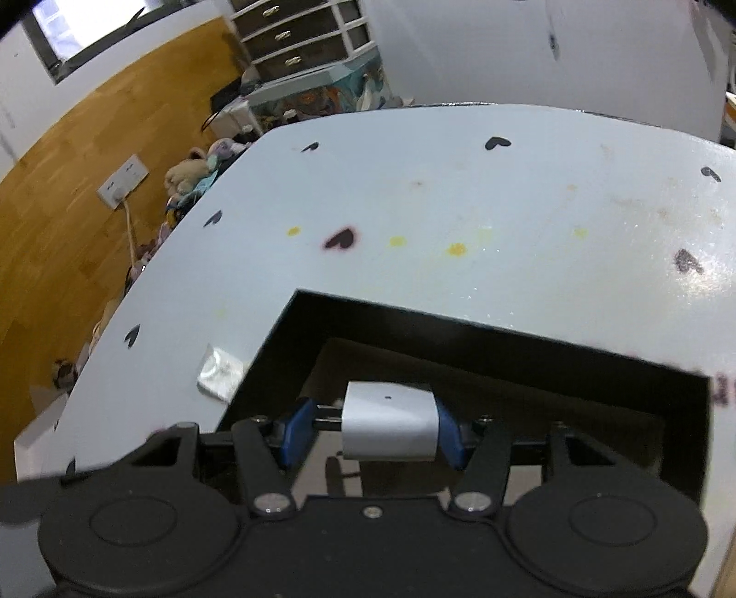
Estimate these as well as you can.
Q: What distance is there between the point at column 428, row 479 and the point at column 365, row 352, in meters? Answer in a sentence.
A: As the crow flies, the point at column 428, row 479 to the point at column 365, row 352 is 0.08 meters.
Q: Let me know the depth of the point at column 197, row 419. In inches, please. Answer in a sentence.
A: The point at column 197, row 419 lies at roughly 9 inches from the camera.
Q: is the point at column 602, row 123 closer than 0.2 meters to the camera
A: No
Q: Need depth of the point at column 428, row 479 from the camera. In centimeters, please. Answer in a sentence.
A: The estimated depth of the point at column 428, row 479 from the camera is 15 centimeters.
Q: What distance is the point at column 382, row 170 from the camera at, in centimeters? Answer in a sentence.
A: Along the camera's viewing axis, the point at column 382, row 170 is 34 centimeters out.
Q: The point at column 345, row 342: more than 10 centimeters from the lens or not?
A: Yes
